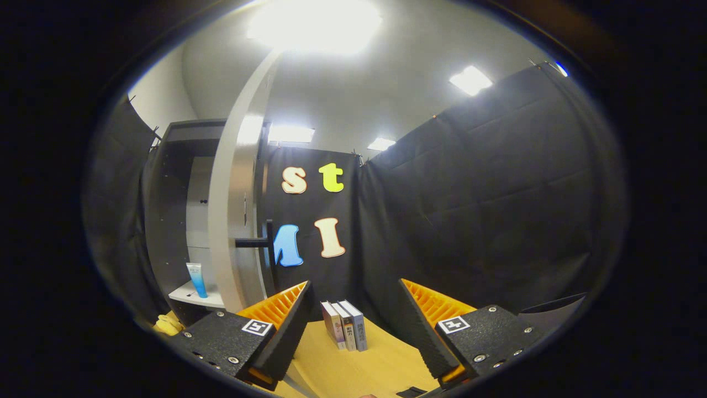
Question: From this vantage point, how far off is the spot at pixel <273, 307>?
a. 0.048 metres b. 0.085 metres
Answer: b. 0.085 metres

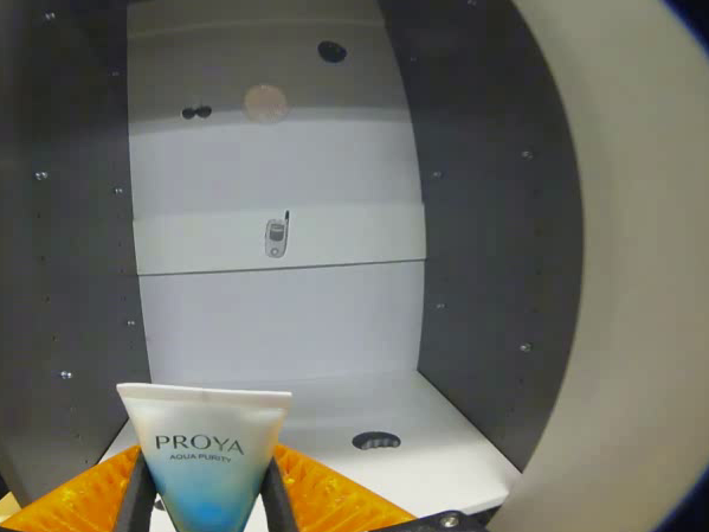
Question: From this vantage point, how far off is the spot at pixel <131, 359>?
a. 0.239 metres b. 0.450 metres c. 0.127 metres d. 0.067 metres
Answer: b. 0.450 metres

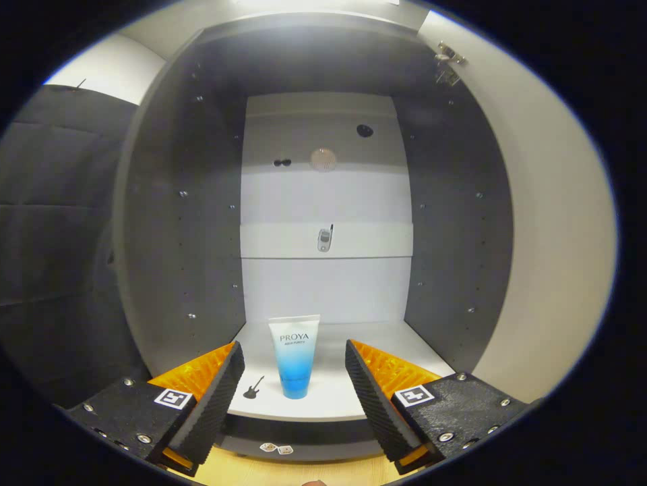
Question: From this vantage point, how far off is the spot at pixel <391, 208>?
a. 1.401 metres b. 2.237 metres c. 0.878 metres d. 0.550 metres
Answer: d. 0.550 metres

